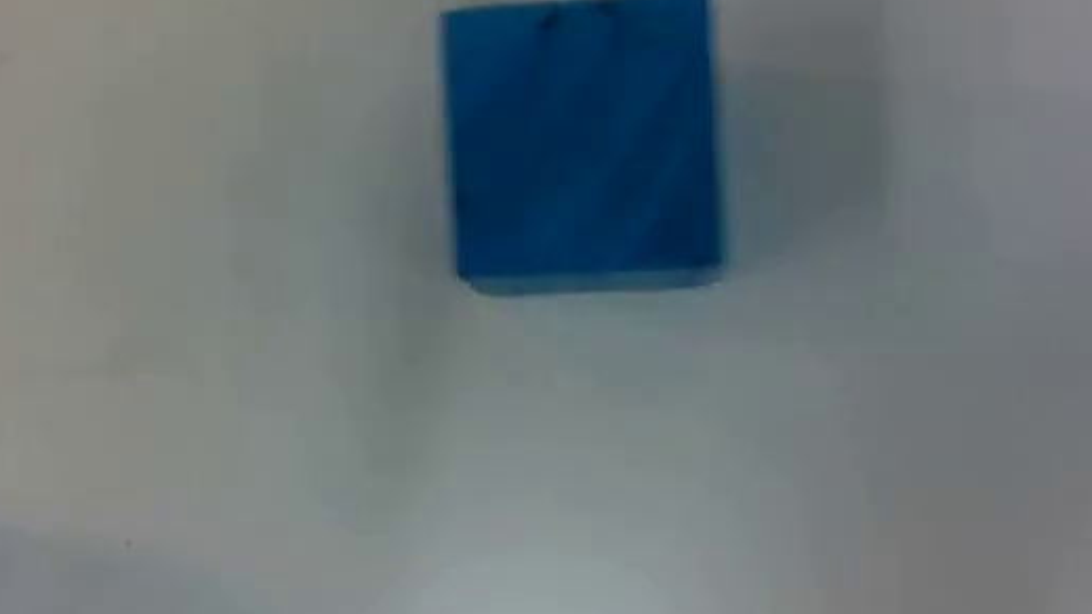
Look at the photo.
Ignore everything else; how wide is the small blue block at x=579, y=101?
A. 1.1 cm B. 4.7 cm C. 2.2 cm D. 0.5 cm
B
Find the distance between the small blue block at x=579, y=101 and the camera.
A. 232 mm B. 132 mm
A
